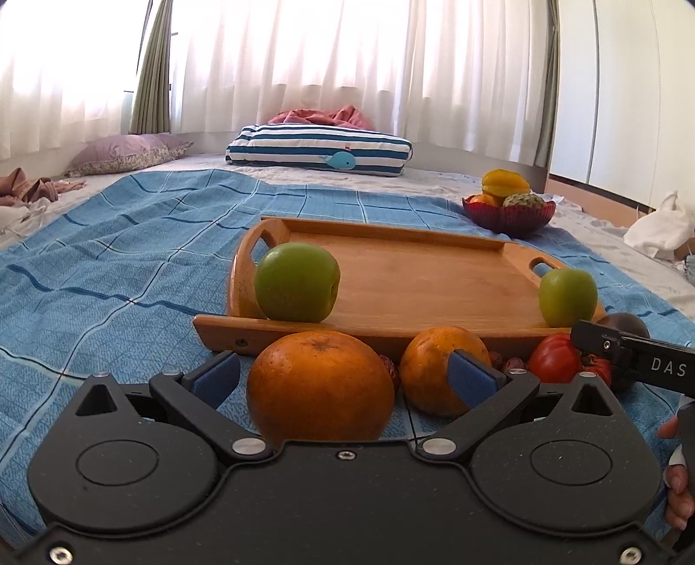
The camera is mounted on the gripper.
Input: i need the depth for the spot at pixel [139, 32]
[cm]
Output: The camera is 113.0 cm from the spot at pixel [139, 32].
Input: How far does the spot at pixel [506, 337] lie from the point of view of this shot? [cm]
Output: The spot at pixel [506, 337] sits about 20.5 cm away.
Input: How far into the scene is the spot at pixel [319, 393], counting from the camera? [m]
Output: 0.119 m or so.
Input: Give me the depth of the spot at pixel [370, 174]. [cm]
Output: Somewhere near 119.8 cm.
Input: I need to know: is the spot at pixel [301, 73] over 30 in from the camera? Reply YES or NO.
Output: YES
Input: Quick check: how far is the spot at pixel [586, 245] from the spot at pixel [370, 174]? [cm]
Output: It's about 81.6 cm.
